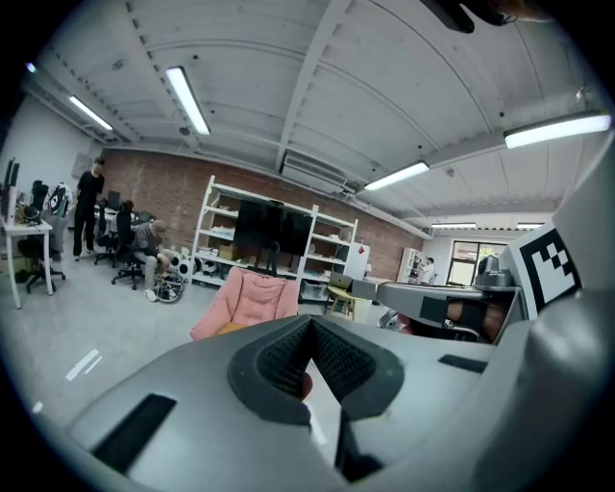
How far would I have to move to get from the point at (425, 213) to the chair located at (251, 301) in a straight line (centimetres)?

441.5 cm

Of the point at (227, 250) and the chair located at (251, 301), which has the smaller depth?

the chair located at (251, 301)

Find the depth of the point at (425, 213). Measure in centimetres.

329.4 cm

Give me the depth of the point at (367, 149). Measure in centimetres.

190.4 cm

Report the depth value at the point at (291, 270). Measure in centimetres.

297.1 cm

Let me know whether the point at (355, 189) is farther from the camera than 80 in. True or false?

true

